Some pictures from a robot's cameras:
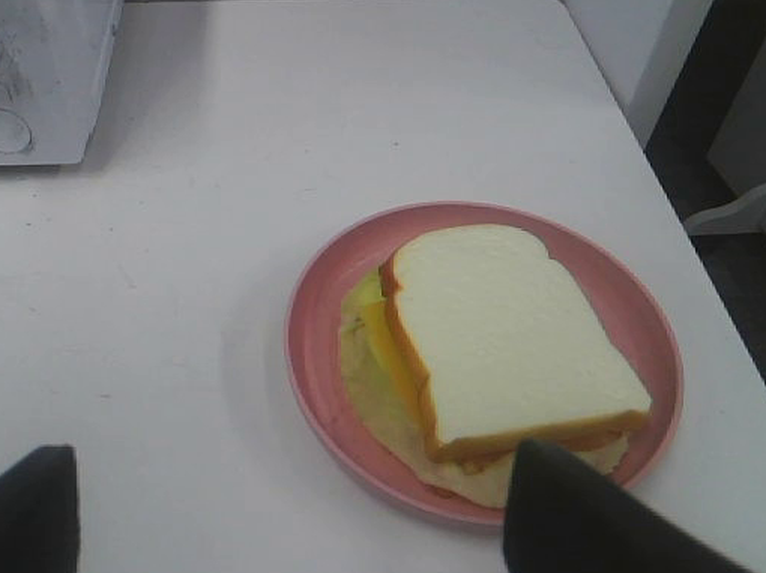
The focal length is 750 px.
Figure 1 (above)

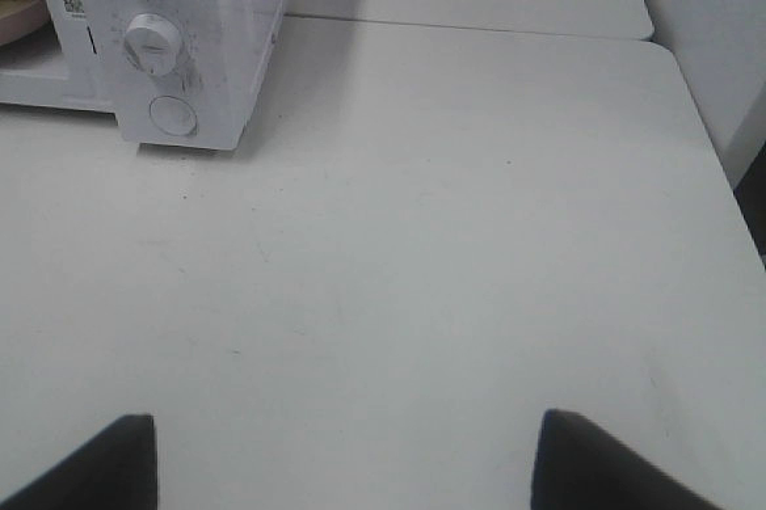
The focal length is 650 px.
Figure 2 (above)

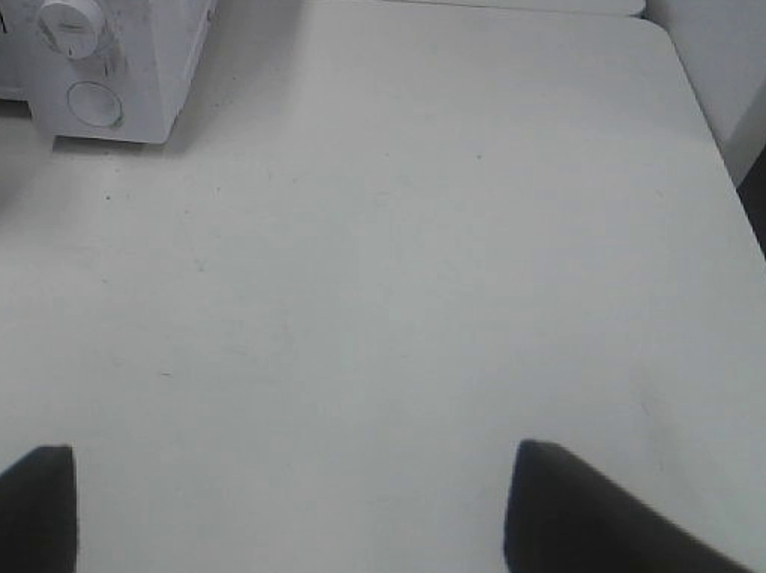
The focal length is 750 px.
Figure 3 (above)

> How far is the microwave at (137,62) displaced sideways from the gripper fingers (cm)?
9.0 centimetres to the left
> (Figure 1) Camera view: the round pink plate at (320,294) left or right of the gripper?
right
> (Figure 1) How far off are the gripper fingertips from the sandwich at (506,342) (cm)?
approx. 27.6 centimetres
